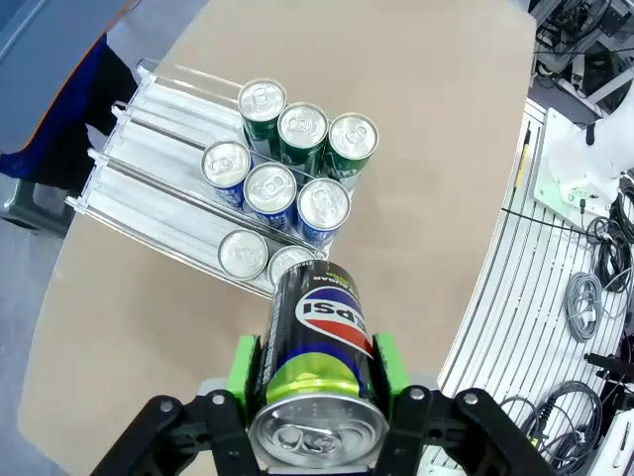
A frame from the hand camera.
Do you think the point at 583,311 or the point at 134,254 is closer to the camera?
The closer one is the point at 134,254.
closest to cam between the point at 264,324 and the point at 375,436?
The point at 375,436 is in front.
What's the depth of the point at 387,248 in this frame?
Estimated at 19.1 inches.
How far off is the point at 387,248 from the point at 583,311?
Around 20.7 inches, point to point.
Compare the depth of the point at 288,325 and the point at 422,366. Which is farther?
The point at 422,366 is the farther one.
